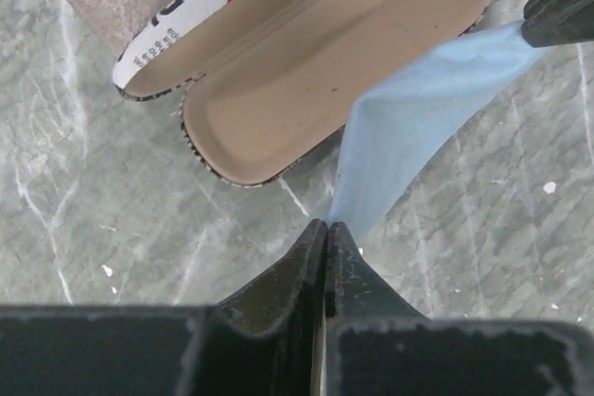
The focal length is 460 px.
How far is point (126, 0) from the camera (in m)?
0.189
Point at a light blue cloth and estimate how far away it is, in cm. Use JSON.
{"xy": [408, 118], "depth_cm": 17.4}
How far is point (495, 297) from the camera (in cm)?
25.6
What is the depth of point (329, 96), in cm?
23.5
